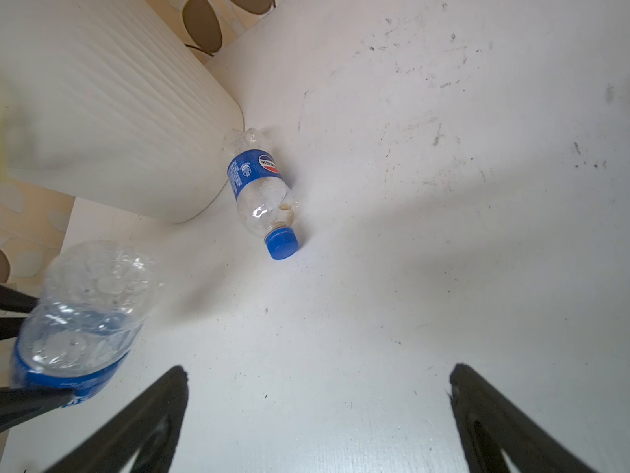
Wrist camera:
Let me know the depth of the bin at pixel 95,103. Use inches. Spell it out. ten inches
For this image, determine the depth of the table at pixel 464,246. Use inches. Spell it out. eight inches
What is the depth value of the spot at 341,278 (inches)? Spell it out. ten inches
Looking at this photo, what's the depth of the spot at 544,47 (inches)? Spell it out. nine inches
